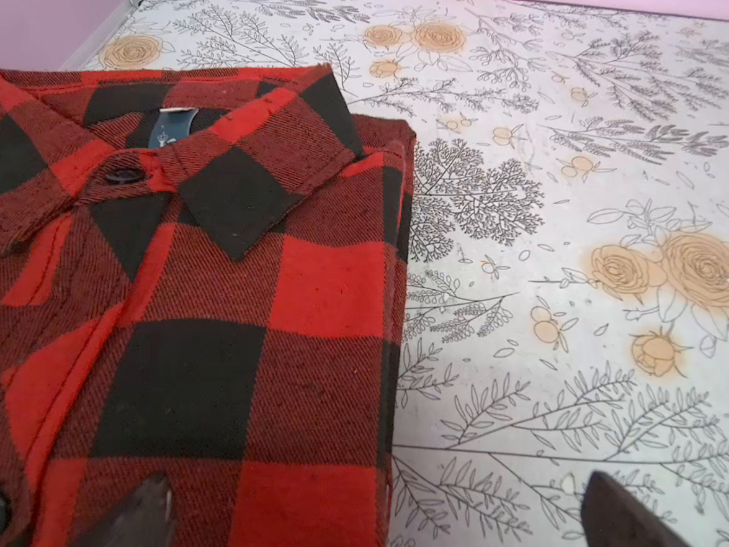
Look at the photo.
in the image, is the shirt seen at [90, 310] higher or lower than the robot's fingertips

The shirt seen at [90, 310] is higher in the image.

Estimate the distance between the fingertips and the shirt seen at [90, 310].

It's 101 mm.

